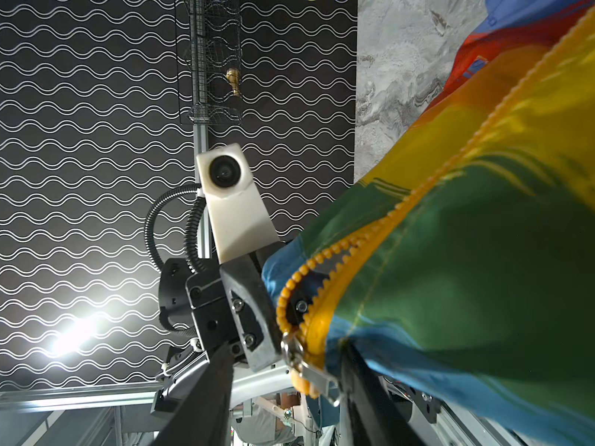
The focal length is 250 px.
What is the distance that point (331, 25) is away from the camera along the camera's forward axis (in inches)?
25.51

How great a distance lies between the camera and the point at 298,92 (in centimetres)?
65.3

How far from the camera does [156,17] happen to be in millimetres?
582

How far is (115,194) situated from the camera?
60.3cm

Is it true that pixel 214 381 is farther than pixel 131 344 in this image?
No

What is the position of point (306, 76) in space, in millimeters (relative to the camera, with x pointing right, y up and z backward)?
(21, 363, -652)

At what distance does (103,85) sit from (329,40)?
22.68 inches

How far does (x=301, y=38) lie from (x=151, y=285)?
0.721m

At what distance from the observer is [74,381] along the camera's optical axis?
0.643m

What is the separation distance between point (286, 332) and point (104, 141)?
2.334 ft

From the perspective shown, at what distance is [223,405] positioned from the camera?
0.254 ft

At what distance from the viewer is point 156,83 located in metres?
0.595

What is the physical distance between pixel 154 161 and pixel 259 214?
566 mm

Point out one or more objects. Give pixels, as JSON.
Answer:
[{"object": "zipper teeth", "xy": [405, 208]}]

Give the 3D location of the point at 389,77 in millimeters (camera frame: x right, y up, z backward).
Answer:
(163, 245, -451)

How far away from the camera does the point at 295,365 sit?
9.9cm

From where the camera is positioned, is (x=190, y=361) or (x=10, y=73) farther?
(x=10, y=73)
